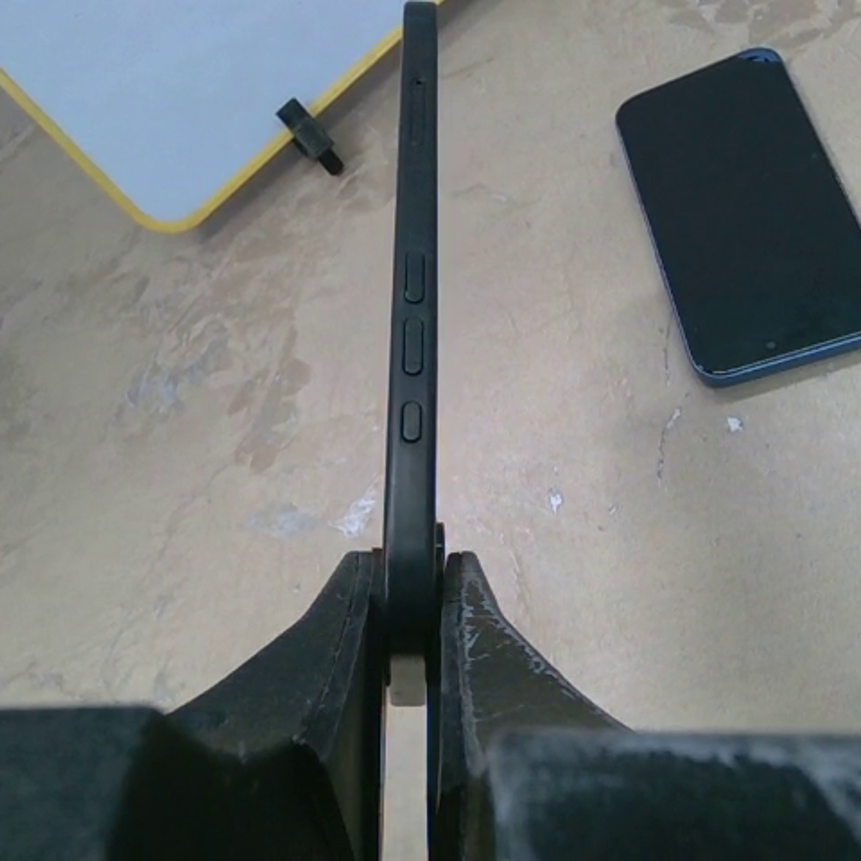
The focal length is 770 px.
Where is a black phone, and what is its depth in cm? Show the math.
Position in the image: (779, 287)
Opposite edges: (659, 257), (840, 183)
Size in pixels = √((840 - 659)² + (257 - 183)²) = 196 px
Actual size ≈ 7.0 cm
Depth = focal length × actual size / size in pixels = 770 × 7.0 / 196 = 27.5 cm
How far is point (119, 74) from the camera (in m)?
0.375
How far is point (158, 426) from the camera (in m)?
0.396
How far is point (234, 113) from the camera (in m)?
0.390
